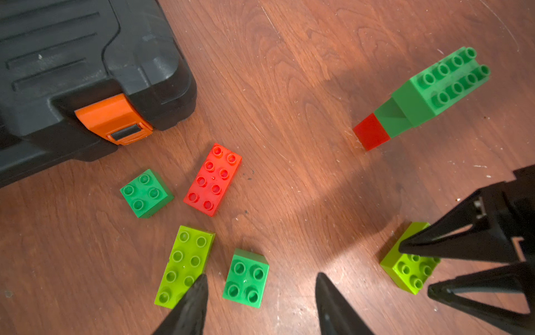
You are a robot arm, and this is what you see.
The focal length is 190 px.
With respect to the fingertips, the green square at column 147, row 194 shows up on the left side of the frame.
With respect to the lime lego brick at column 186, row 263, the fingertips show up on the right side of the frame.
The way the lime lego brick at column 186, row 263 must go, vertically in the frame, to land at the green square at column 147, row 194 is up.
